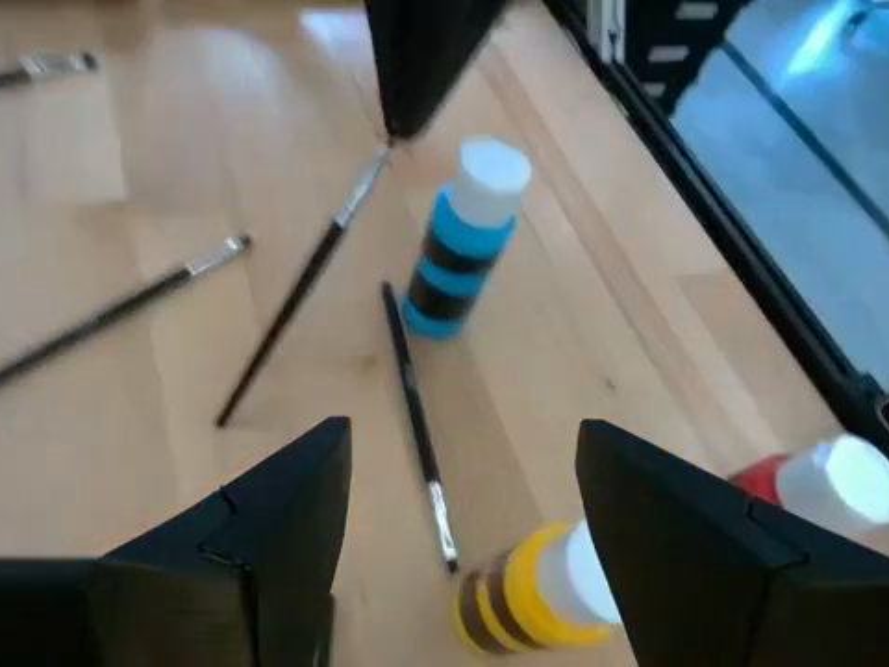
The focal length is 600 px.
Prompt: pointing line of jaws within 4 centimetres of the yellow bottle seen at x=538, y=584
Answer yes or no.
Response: no

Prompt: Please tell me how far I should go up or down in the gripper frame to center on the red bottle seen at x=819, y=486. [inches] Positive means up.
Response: -1.9

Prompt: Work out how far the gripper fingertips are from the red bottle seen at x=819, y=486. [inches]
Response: 5.5

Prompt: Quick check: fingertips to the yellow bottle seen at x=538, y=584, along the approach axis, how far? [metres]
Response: 0.035

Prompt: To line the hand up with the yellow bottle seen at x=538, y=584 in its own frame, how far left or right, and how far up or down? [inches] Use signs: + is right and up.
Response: 1.0, -2.5

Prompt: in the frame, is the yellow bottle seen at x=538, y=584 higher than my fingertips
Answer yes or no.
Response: no

